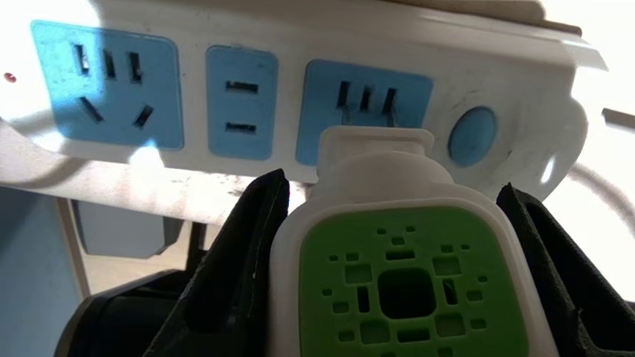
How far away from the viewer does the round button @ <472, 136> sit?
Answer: 140mm
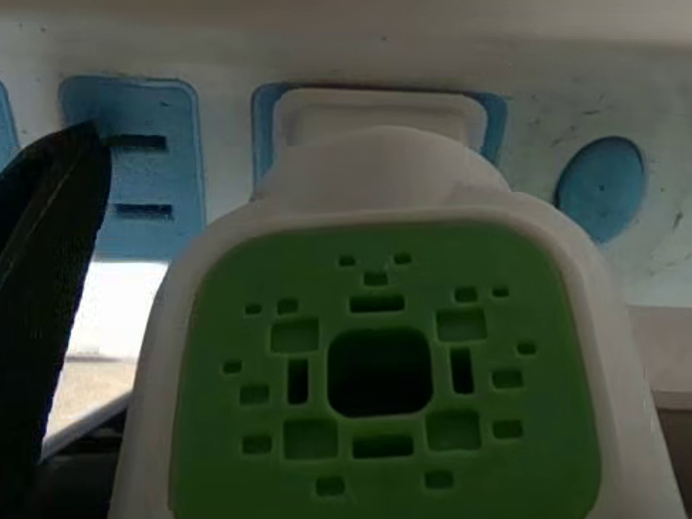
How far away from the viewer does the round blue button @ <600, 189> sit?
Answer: 134mm
